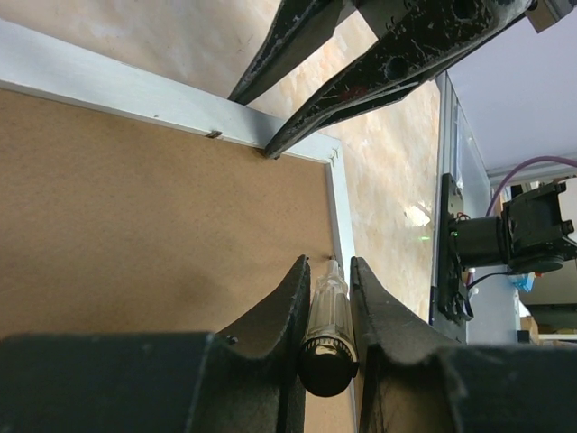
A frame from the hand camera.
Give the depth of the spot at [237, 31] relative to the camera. approximately 22.5 centimeters
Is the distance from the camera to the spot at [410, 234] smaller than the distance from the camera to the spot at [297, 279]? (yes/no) no
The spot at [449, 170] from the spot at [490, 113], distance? approximately 21.9 centimeters
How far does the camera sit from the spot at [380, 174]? approximately 35.6 centimeters
